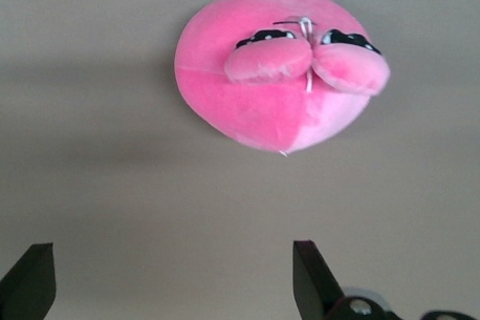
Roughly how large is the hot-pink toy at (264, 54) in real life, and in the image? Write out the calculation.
True size ≈ 16.3 cm
Opposite edges: (209, 4), (343, 127)
Size in pixels = √((343 − 209)² + (127 − 4)²) = 182 px
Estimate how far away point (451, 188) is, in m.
0.473
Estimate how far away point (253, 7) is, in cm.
34.4
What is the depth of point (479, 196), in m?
0.473
